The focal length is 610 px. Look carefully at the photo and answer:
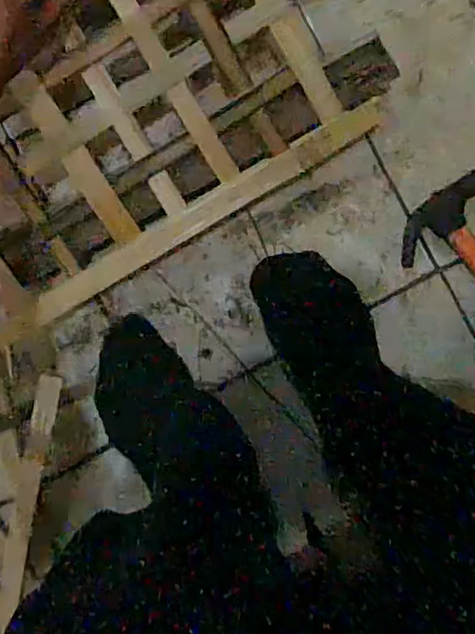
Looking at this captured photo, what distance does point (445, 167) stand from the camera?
572mm

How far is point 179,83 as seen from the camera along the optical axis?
1.596 ft

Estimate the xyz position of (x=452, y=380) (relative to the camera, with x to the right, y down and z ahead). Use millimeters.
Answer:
(197, 53, 611)

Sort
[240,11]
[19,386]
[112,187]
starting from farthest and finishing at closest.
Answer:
1. [19,386]
2. [112,187]
3. [240,11]

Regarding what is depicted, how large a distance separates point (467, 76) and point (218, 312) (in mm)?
323

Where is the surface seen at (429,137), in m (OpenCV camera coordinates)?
(0.179, -0.168, 0.566)

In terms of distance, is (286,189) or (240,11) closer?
(240,11)

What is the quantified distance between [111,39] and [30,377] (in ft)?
1.042

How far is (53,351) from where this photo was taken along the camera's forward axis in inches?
22.63

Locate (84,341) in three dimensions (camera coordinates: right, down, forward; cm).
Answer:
(-14.5, 2.1, 58.1)

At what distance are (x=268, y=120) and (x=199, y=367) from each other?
24.4 cm

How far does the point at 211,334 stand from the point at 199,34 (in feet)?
0.914

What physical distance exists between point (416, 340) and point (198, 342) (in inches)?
8.11

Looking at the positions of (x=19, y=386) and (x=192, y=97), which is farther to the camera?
(x=19, y=386)

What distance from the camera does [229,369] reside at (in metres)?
0.609

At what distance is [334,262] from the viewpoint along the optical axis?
1.943 feet

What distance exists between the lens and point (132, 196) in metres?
0.525

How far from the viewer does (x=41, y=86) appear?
1.521ft

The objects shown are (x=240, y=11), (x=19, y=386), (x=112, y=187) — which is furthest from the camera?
(x=19, y=386)

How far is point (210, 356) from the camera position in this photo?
1.986ft

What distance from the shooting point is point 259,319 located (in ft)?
1.953

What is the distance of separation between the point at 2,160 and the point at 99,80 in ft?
0.348

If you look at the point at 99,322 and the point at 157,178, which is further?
the point at 99,322
